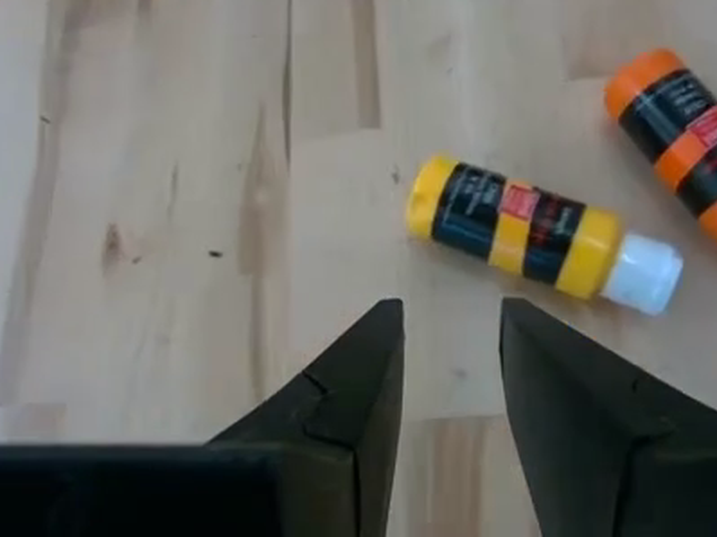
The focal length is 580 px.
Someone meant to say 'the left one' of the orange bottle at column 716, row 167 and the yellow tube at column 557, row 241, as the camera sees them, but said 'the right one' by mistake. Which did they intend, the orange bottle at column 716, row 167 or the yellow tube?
The yellow tube

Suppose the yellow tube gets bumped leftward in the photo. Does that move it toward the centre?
Yes

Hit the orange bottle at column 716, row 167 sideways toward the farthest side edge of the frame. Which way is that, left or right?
Left

